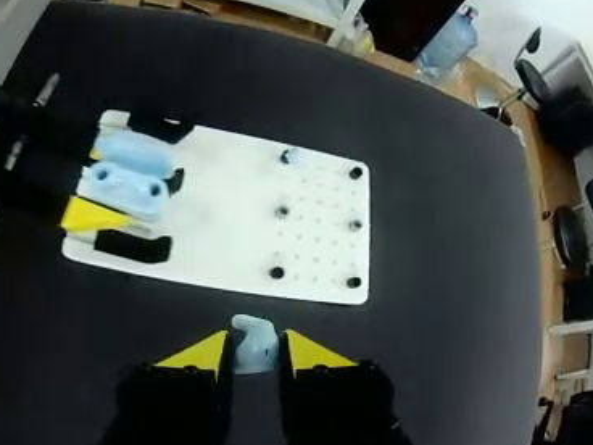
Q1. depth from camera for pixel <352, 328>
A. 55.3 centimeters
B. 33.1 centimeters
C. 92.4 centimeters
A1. B

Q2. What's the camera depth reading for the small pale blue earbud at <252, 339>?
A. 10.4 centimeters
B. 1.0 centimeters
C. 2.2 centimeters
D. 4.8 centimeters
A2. A

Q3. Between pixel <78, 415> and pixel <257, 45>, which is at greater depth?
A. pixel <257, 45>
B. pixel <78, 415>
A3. A

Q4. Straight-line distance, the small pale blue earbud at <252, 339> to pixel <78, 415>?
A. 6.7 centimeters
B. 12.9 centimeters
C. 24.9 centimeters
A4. C

